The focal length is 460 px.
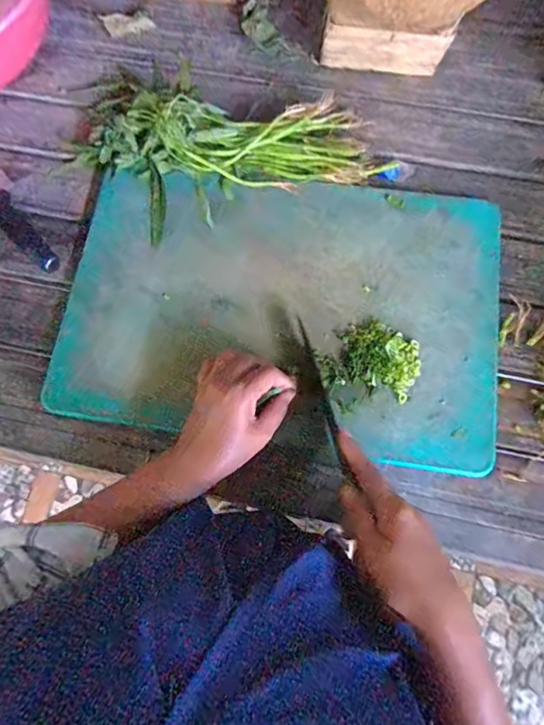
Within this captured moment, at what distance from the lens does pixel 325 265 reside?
1.595 ft

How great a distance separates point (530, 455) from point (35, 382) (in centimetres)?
50.2

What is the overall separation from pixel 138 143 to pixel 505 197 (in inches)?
16.53

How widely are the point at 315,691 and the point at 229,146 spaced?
53.1 centimetres

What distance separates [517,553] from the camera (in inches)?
16.61

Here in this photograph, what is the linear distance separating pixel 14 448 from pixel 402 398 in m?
0.384

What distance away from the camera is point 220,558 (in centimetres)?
39.8

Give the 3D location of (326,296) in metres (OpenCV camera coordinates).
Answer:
(0.057, -0.069, 0.475)

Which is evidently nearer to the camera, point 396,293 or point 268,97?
point 396,293

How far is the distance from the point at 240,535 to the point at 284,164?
394mm

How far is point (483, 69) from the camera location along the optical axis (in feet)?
1.816

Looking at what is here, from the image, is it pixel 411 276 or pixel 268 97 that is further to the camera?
pixel 268 97

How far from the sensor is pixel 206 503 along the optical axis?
404 mm

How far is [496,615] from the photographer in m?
1.228

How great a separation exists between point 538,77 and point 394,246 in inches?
11.49

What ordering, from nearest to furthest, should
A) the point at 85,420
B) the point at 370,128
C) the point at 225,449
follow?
the point at 225,449, the point at 85,420, the point at 370,128

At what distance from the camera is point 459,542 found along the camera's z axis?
43.0 cm

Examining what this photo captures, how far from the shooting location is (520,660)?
1.203 m

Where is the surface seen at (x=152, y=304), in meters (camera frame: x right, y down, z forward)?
(-0.125, -0.061, 0.477)

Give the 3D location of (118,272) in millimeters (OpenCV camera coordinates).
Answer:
(-163, -95, 482)

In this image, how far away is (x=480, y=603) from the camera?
4.025 feet

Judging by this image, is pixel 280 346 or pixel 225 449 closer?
pixel 225 449

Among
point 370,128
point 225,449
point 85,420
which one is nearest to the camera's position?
point 225,449
